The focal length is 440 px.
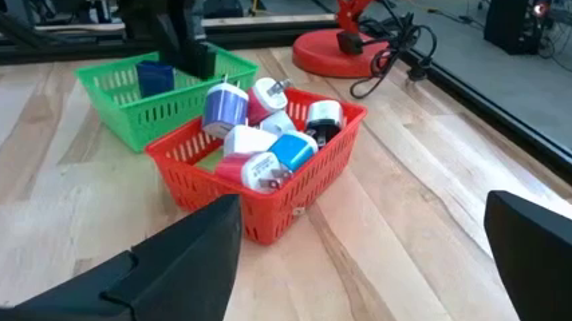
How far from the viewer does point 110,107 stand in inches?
15.99

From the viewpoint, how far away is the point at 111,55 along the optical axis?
644 mm

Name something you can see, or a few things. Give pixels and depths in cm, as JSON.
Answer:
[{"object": "red bin", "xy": [296, 193], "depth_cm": 30.9}]

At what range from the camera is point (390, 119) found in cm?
48.3

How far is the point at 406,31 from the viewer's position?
56.5 cm

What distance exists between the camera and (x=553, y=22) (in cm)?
298.8

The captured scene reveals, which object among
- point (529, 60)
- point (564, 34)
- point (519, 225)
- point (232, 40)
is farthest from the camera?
point (564, 34)

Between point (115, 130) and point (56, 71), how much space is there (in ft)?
0.75

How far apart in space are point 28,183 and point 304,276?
252 mm

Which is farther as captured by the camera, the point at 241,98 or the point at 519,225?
the point at 241,98

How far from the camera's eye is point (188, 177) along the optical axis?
1.036 ft

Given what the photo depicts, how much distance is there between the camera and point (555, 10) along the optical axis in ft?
9.65

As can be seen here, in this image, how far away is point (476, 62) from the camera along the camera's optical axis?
116.38 inches

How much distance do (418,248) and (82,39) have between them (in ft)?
1.85

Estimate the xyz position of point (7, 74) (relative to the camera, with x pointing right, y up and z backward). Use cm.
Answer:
(-35.6, 11.2, -59.8)

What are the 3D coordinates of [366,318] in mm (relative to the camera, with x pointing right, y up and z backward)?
(49, -96, -265)

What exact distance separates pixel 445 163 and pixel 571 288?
349mm

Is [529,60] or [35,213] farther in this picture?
[529,60]
